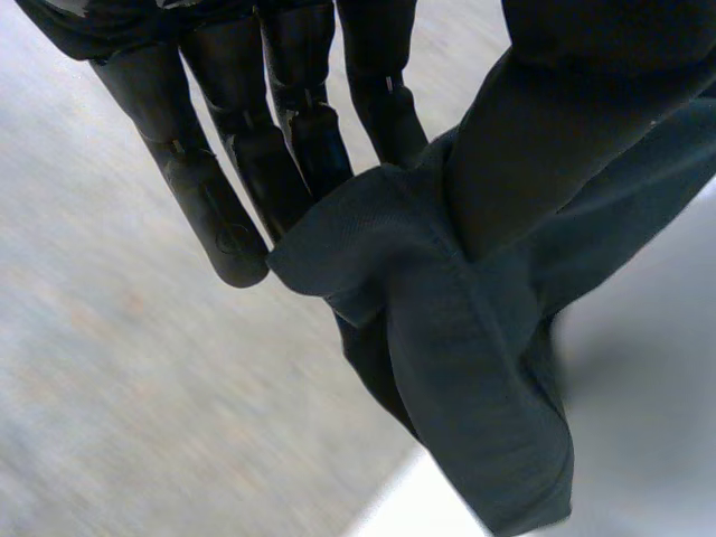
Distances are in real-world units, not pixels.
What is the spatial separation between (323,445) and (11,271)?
0.45m

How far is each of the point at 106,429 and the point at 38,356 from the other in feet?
0.40

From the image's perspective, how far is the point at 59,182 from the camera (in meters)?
0.56

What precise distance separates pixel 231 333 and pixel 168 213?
180mm

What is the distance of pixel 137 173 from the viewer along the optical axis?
1.899ft

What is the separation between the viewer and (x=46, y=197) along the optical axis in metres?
0.56

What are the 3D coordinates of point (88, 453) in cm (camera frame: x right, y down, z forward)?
(-32.7, 22.0, 52.6)

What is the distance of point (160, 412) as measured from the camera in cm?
54.4

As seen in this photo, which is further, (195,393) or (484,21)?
(484,21)

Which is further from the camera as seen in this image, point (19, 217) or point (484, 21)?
point (484, 21)

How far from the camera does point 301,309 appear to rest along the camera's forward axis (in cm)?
58.9

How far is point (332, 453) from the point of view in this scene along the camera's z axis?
57.0 centimetres

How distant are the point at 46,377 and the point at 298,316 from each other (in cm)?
31.3

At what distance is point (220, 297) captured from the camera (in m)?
0.57

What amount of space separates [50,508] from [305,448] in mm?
303

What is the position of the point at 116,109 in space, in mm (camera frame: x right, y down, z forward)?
(-326, -220, 587)

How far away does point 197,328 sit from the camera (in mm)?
565

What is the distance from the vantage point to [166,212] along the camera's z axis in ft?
1.90

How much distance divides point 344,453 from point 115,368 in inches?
12.12

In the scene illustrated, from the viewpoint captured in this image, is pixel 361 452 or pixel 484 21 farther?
pixel 484 21

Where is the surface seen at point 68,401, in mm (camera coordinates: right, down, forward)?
(-354, 157, 530)
